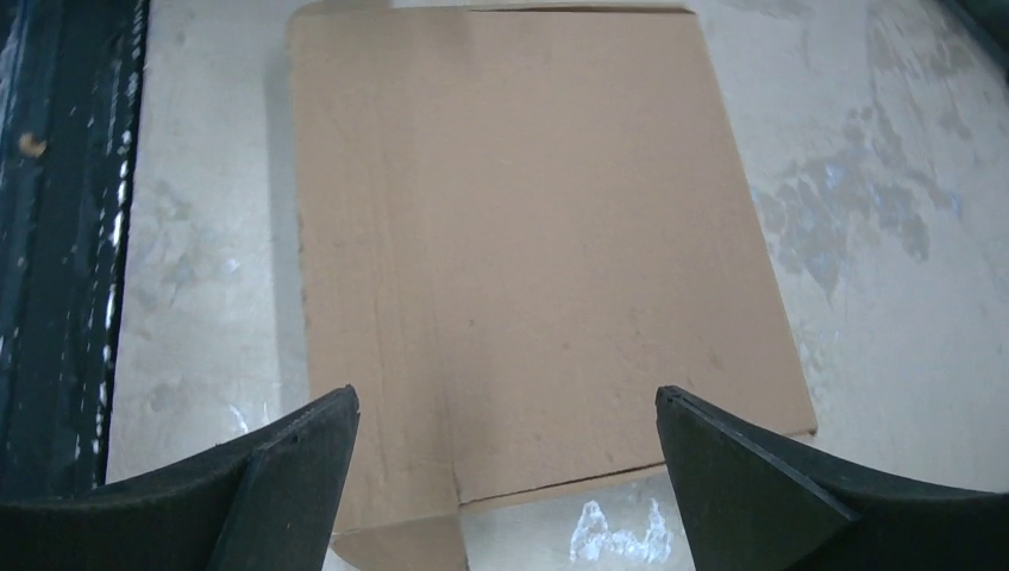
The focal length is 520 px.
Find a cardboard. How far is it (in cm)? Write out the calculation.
Position in the image: (537, 267)
Edges: (306, 298), (761, 231)
Apparent span = √((761 - 306)² + (298 - 231)²) = 460 px
Physical span ≈ 23.6 cm
Distance from the camera = focal length · physical span / apparent span = 520 · 23.6 / 460 = 26.7 cm
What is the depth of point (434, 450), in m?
0.223
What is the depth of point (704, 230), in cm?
27.5
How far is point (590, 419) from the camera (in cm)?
23.7
